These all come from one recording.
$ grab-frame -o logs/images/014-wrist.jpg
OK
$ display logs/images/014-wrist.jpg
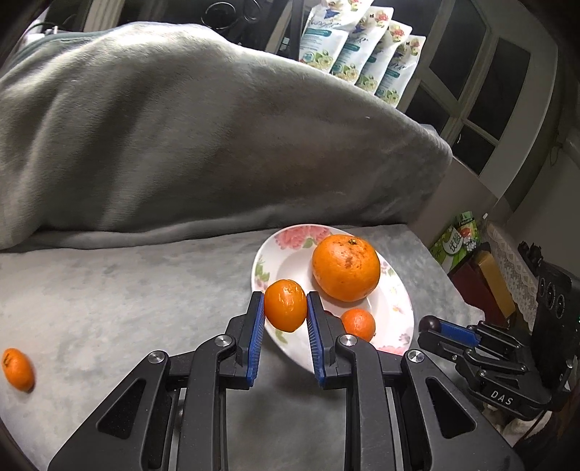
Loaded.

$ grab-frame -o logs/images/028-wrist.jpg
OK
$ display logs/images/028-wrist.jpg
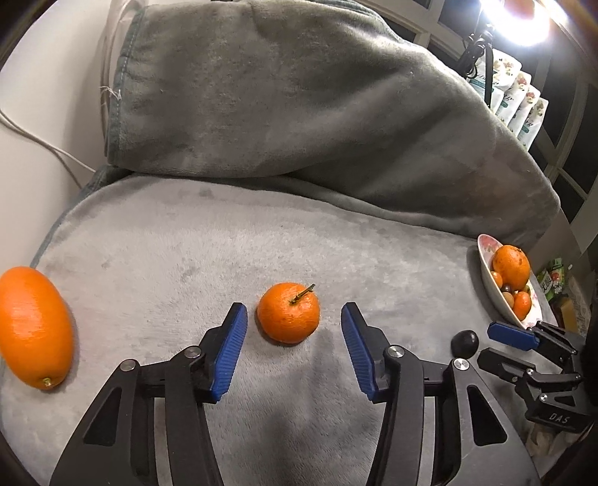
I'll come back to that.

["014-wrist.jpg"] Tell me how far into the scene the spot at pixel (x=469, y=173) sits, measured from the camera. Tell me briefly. Looks like 16.5 in.
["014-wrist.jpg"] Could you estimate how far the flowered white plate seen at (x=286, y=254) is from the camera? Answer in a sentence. The depth is 9.0 in.
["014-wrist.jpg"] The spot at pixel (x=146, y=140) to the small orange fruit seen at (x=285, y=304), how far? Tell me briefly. Roughly 6.5 in in a straight line.
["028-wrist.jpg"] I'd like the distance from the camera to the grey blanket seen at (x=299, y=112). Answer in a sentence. Its depth is about 6.9 in.
